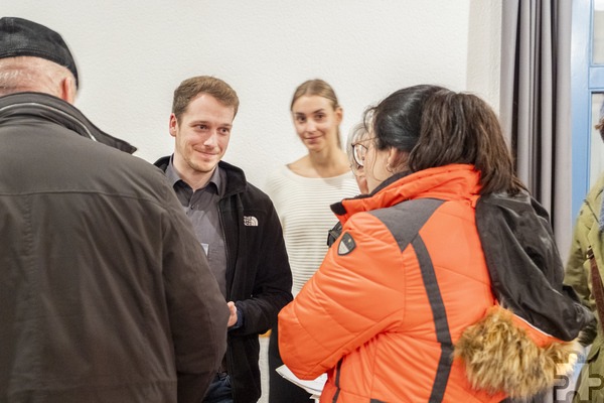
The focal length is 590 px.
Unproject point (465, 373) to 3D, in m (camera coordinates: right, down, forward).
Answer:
(0.35, 0.37, 1.28)

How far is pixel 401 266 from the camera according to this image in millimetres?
1265

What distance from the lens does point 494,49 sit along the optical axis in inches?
113

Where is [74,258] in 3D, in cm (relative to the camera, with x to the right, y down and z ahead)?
(-43, 11, 111)

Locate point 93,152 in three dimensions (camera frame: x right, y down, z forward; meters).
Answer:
(-0.41, -0.10, 1.16)

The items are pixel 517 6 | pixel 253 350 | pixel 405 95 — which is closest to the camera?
pixel 405 95

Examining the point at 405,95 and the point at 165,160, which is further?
the point at 165,160

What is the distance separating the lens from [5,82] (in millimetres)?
1233

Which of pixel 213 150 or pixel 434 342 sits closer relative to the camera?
pixel 434 342

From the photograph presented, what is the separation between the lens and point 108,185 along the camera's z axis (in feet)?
3.78

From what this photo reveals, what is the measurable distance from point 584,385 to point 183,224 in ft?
4.51

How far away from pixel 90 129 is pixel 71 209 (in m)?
0.21

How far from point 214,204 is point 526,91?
1580 millimetres

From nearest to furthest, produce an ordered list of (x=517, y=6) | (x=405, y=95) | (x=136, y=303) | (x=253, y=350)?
(x=136, y=303)
(x=405, y=95)
(x=253, y=350)
(x=517, y=6)

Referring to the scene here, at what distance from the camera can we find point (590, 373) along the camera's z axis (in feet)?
5.98

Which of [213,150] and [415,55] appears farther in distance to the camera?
[415,55]

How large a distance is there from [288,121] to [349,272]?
69.2 inches

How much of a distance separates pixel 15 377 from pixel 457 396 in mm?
900

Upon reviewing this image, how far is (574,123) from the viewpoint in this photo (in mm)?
2881

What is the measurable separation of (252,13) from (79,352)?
7.26 feet

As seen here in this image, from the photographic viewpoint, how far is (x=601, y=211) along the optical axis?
5.80 feet

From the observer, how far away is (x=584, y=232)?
1.89m

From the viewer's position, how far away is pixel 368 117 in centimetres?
155
